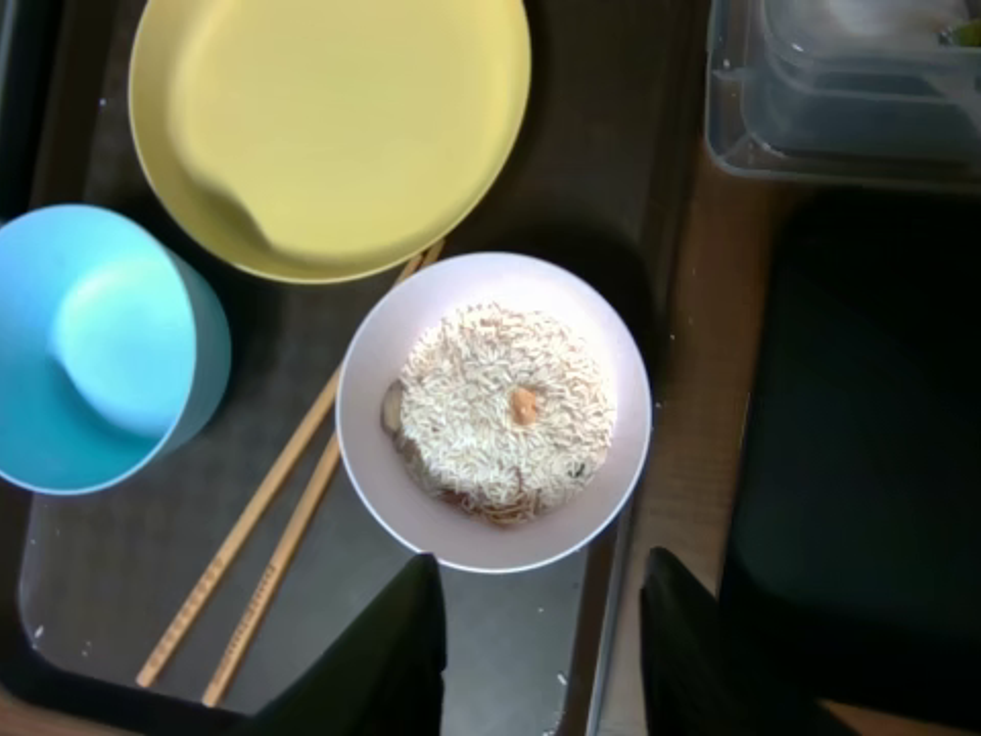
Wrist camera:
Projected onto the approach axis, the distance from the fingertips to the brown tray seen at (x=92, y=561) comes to 178mm.
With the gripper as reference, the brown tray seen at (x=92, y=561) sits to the left.
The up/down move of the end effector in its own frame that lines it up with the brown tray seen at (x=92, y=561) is 149mm down.
